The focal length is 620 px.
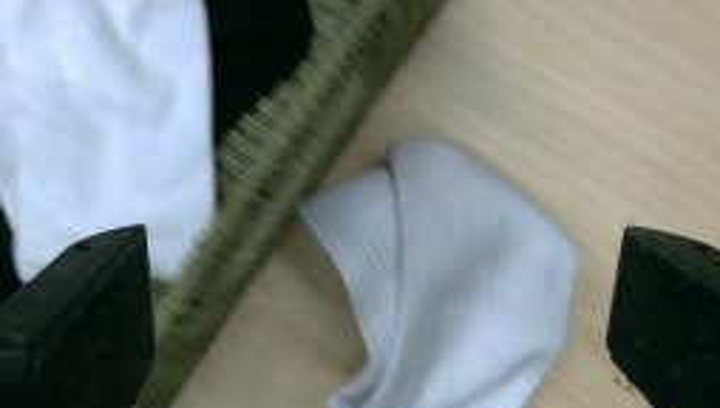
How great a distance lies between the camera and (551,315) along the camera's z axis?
0.263m

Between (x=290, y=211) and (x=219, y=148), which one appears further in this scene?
(x=219, y=148)

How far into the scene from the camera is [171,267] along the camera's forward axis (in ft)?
0.780

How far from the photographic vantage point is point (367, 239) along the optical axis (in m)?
0.243

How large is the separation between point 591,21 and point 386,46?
12.4 centimetres

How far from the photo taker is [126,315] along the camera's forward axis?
84 millimetres

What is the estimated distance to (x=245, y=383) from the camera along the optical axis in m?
0.255

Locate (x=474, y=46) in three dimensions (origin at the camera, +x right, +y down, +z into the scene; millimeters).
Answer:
(49, -68, 273)

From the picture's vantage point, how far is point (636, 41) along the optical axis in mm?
277

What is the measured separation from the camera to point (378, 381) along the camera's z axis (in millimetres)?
245

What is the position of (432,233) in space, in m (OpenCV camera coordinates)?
(0.030, 0.013, 0.259)

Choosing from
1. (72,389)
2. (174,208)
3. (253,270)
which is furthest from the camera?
(174,208)

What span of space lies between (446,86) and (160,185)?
0.421ft

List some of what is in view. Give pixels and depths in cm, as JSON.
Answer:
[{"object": "white sock", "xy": [446, 310], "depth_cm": 26.0}]

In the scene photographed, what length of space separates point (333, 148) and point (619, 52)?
0.143m

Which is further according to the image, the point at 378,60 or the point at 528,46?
the point at 528,46

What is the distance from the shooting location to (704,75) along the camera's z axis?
27.7 cm

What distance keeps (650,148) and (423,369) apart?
0.136 metres
